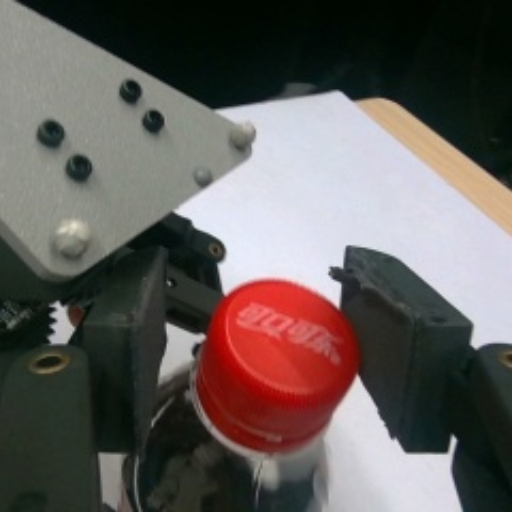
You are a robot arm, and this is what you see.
width of the red cap at 278,357:
3.1 cm
the red cap at 278,357 camera distance:
9.9 cm
